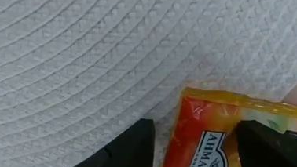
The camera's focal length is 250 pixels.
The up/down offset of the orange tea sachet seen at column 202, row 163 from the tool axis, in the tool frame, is 1 centimetre down.
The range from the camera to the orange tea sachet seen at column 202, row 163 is 10 centimetres.
